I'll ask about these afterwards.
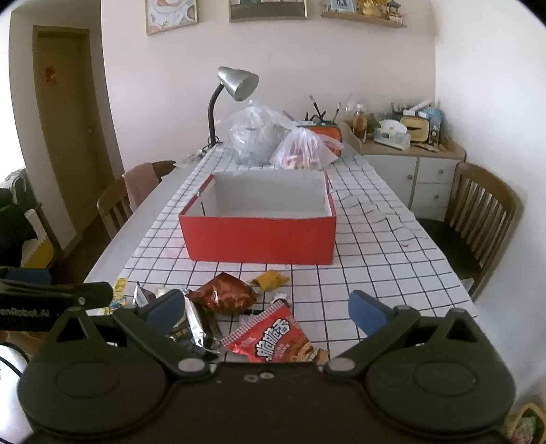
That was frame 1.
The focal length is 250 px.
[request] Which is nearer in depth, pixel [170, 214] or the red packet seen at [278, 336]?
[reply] The red packet seen at [278, 336]
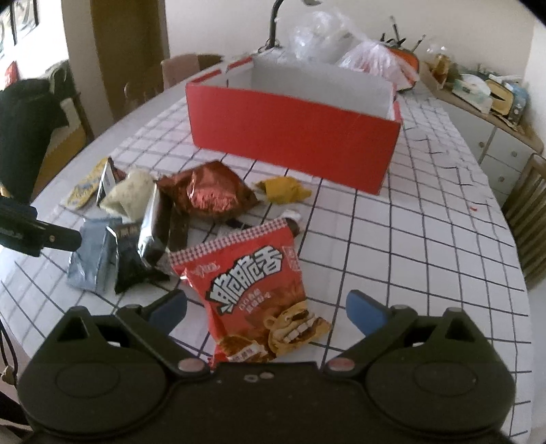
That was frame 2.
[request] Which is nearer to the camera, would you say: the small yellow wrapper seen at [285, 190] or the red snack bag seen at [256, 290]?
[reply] The red snack bag
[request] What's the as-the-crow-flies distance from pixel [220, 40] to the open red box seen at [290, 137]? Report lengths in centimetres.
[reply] About 112 cm
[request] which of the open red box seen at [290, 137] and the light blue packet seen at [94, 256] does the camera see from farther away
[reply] The open red box
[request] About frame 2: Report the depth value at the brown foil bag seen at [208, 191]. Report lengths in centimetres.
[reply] About 23 cm
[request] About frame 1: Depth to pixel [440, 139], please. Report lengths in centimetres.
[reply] About 105 cm
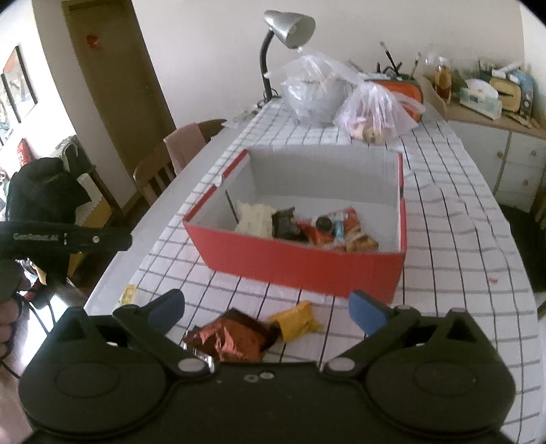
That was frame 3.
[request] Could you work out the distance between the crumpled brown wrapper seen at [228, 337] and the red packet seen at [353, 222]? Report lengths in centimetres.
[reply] About 24 cm
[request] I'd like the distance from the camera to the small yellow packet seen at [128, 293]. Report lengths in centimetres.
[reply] About 39 cm
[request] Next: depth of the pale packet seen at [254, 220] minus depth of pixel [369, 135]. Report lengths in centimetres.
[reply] About -21 cm
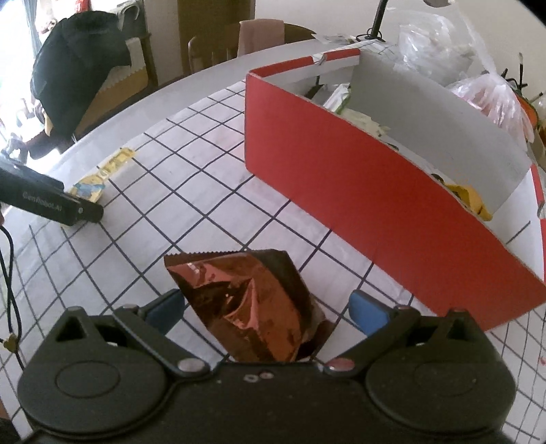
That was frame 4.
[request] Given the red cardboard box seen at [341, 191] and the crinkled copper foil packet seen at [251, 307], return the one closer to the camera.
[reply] The crinkled copper foil packet
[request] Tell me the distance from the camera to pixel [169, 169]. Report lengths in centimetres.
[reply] About 25 cm
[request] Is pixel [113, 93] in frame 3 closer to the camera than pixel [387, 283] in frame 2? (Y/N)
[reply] N
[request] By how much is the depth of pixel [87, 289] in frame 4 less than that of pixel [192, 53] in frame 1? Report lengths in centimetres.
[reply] 83 cm
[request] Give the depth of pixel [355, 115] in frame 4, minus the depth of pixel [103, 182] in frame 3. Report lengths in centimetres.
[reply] -154 cm
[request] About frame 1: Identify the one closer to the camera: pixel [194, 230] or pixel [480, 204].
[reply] Pixel [194, 230]
